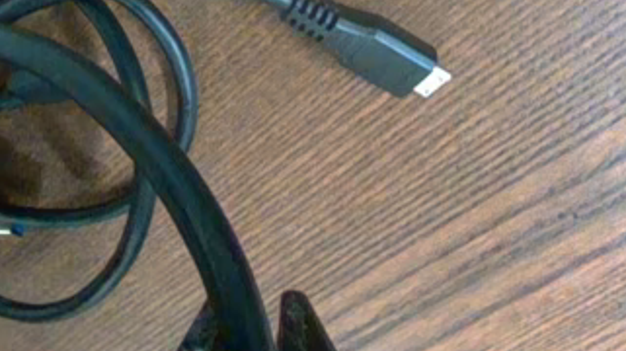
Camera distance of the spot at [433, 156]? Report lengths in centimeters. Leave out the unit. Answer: 17.2
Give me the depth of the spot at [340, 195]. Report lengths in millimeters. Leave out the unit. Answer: 180
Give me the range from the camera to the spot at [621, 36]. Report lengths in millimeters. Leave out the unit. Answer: 155
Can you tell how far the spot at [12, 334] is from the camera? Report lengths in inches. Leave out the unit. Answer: 8.5
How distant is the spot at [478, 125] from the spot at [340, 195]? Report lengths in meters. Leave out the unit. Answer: 0.042
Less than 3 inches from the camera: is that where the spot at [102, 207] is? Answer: No
